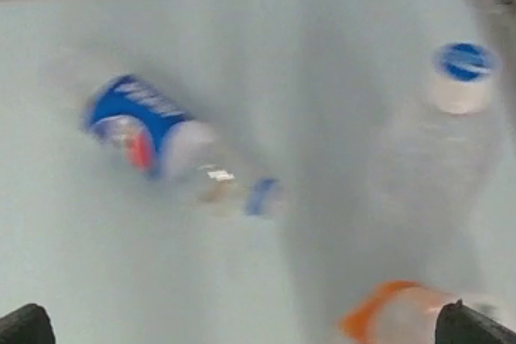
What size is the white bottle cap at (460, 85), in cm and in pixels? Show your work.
Physical size ≈ 3.3 cm
Endpoints: (456, 112), (467, 43)
Size in the image = √((467 - 456)² + (112 - 43)²) = 70 px
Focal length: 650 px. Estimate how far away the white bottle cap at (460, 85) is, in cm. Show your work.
Distance from the camera = focal length × physical size / size in the image = 650 × 3.3 / 70 = 30.6 cm
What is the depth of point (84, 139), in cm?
54.9
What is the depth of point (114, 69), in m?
0.587
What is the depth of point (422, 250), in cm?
48.9
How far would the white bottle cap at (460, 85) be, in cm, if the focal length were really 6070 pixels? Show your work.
Distance from the camera = focal length × physical size / size in the image = 6070 × 3.3 / 70 = 286.2 cm
